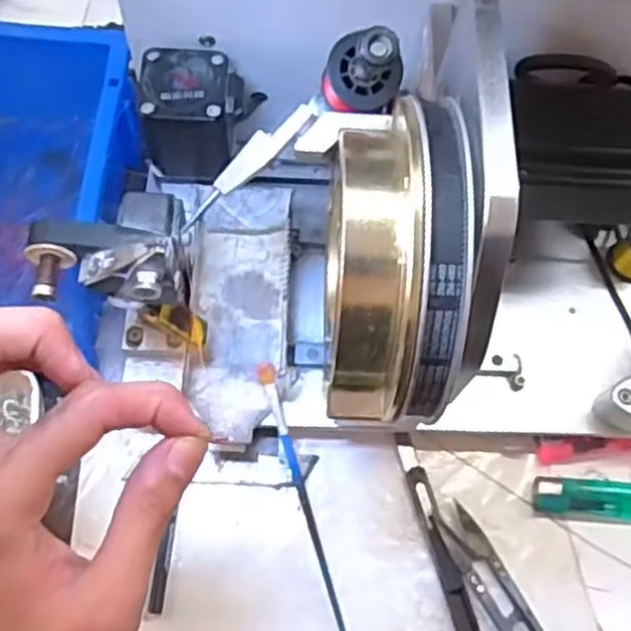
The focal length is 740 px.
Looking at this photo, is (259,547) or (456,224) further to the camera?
(259,547)

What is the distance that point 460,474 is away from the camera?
16.01 inches

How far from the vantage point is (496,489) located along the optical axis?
0.404 metres

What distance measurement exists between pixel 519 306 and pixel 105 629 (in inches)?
11.15

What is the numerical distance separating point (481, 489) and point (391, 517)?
5.2 centimetres

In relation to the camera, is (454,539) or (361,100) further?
(454,539)

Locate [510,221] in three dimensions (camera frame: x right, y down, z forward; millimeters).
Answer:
(61, -29, 228)

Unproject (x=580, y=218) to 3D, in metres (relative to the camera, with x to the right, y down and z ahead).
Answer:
(0.159, -0.058, 0.438)

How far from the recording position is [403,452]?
40.6 centimetres

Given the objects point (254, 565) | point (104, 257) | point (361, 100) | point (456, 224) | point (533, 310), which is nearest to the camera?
point (456, 224)

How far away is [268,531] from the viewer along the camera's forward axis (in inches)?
15.08

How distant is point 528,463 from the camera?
409 mm

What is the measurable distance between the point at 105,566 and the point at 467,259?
0.482ft

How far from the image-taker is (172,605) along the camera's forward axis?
1.225 feet

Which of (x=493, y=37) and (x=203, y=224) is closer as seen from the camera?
(x=493, y=37)

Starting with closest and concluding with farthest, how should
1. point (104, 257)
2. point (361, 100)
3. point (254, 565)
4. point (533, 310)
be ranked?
point (361, 100) → point (104, 257) → point (254, 565) → point (533, 310)

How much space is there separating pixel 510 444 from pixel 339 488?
0.322 feet

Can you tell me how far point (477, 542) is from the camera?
0.388 meters

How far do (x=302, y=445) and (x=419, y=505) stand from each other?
7.1cm

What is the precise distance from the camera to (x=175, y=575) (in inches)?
14.89

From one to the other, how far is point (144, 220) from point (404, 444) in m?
0.192

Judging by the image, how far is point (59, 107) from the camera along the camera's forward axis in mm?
465

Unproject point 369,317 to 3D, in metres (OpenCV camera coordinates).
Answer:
(0.018, 0.001, 0.245)
